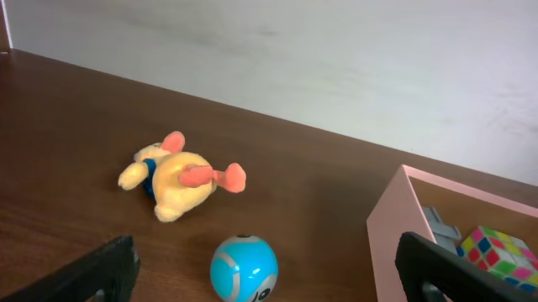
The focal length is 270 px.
What vertical offset, in the gripper frame, lies between the blue ball and the gripper's approach axis (centimetres)? Count down as positive. -> 10
how far is the blue ball off the gripper centerline, left or right (centimetres)? Use signs: + is right. -> -2
hmm, the plush... left of my hand or right? -> left
After going 11 cm forward, am I still short of the plush? True or false? -> true
